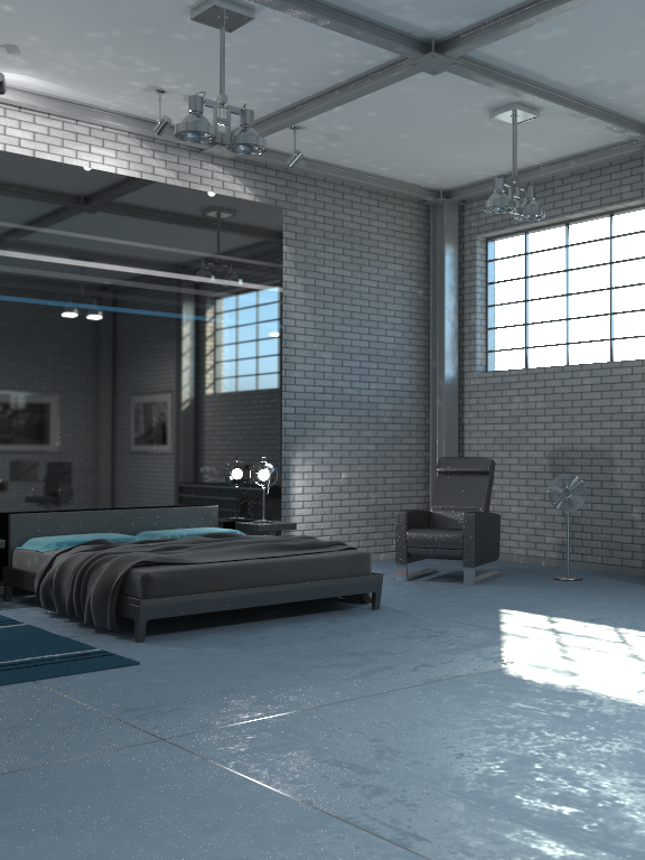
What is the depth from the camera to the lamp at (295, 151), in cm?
875.8
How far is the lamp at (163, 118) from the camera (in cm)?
789.3
